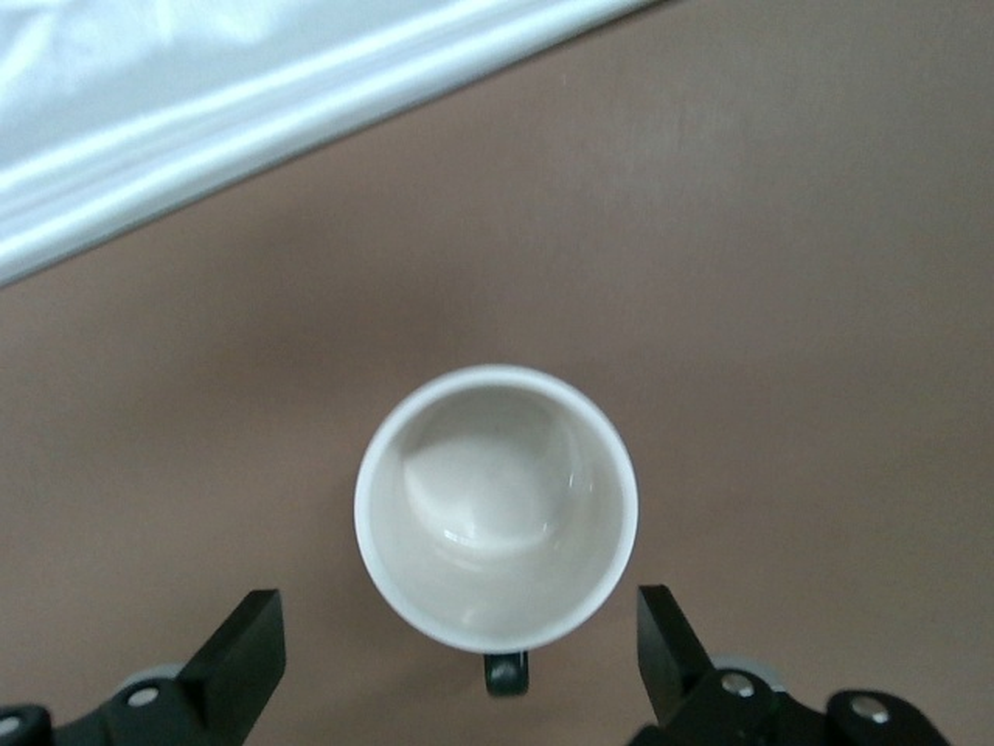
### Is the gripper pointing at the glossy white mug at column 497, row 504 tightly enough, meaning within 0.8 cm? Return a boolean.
False

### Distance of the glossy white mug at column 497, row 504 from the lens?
About 28.5 cm

